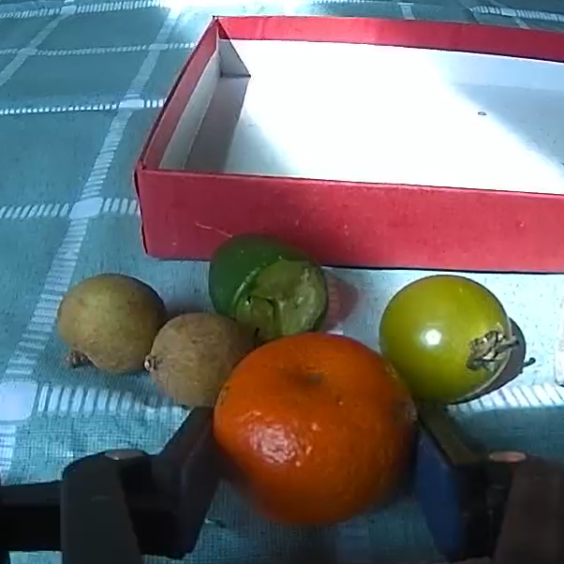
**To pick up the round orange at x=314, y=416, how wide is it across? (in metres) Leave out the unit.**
0.038

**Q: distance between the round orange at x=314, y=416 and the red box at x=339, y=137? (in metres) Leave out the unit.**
0.203

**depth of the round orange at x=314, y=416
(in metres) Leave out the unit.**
0.130

